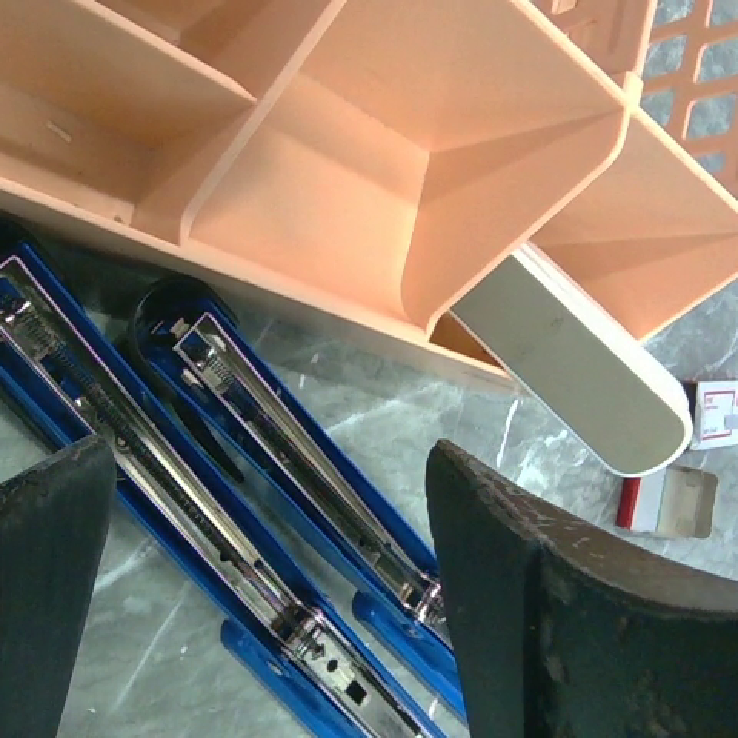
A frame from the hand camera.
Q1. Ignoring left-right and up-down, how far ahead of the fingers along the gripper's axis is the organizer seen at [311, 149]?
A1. 80 mm

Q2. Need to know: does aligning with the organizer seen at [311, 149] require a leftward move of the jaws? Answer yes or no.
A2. no

